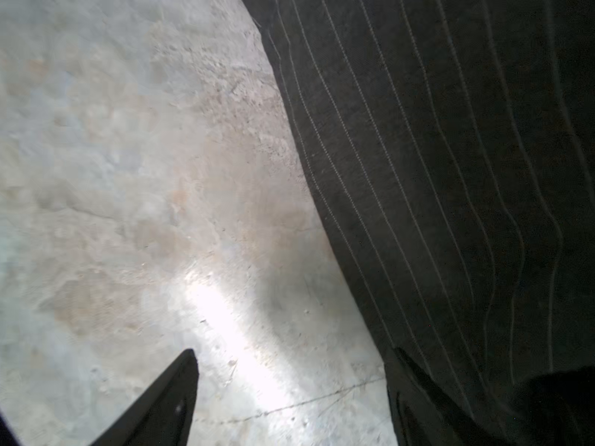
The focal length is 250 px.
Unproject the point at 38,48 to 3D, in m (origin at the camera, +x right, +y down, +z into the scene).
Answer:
(-0.157, -0.099, 0.145)

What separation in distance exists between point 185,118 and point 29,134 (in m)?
0.098

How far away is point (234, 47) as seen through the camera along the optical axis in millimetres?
140

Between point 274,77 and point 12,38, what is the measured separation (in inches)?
6.45

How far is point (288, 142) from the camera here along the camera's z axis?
0.139m

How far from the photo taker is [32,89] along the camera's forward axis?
145mm

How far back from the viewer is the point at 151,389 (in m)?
0.071

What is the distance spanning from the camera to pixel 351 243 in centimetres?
13.4

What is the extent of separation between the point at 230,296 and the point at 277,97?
0.108 m

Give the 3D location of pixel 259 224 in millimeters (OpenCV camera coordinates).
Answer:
(-21, 0, 140)

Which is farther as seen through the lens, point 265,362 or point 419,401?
point 265,362

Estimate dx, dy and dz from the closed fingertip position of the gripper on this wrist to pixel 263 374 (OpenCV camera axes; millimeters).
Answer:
(-15, 29, 44)

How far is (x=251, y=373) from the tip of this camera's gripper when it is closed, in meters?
0.058

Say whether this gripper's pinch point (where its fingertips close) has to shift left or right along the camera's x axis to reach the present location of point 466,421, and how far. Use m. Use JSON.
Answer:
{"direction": "right", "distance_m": 0.045}

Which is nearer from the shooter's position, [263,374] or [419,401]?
[419,401]

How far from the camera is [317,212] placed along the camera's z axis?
5.44 inches

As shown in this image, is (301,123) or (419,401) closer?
(419,401)

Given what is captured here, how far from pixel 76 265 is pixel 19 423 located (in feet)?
0.310

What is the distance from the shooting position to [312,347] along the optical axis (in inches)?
5.45

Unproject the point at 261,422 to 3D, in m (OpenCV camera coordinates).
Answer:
(-0.020, 0.103, 0.139)

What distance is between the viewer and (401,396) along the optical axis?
0.271 ft

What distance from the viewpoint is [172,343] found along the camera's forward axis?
14.2cm

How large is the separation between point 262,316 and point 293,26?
0.148 meters

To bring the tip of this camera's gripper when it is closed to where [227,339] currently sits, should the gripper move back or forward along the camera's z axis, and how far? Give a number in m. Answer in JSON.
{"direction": "forward", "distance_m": 0.045}

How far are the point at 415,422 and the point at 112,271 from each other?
16.1 cm
